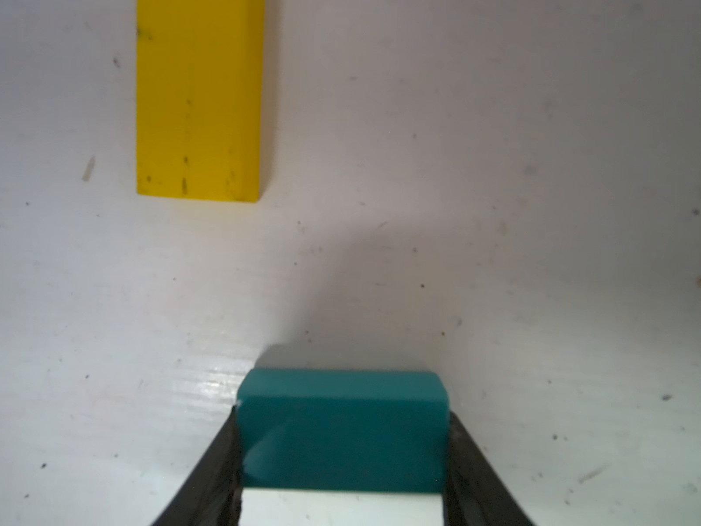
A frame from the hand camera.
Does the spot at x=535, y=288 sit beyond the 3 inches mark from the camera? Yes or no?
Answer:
yes
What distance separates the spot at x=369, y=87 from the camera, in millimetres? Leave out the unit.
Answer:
83
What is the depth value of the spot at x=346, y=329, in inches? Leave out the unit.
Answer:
4
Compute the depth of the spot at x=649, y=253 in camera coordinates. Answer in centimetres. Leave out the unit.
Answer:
9
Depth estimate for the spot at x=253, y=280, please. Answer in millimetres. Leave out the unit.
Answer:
88
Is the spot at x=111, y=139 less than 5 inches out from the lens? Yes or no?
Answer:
yes
